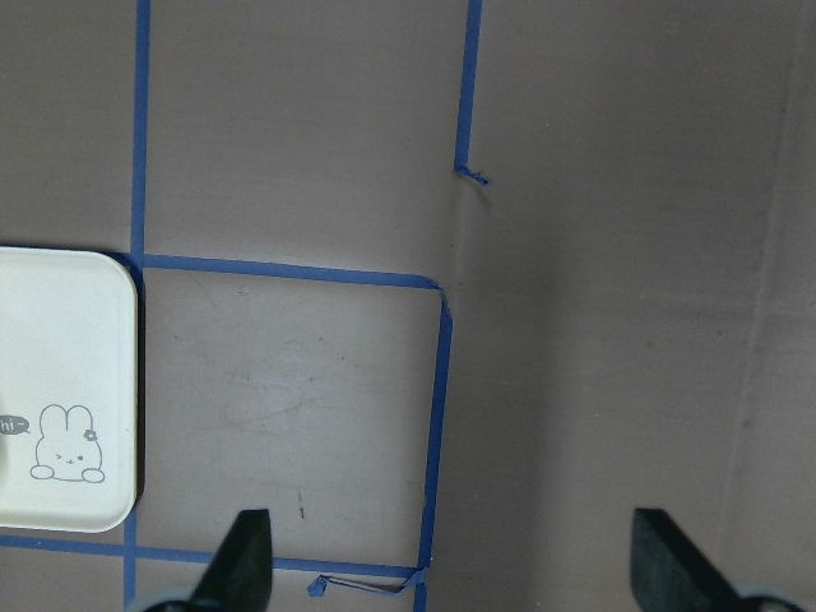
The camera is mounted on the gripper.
[INFO] true width of the small rabbit drawing (centimeters): 4.7
[INFO] measured depth of the small rabbit drawing (centimeters): 47.1
